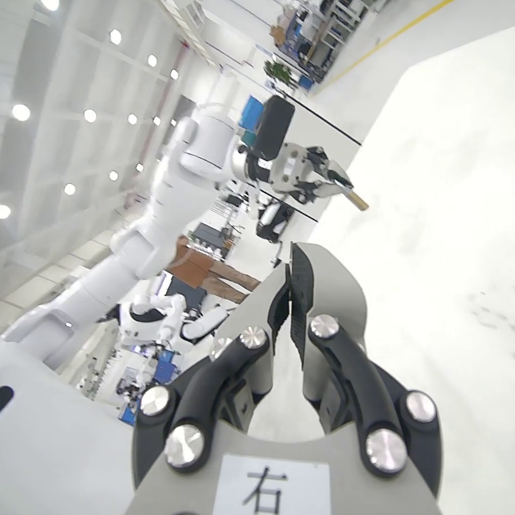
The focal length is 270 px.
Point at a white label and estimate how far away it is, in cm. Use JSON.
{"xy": [260, 492], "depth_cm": 5.3}
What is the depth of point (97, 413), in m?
0.434
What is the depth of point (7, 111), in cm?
287.1
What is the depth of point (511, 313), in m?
0.220
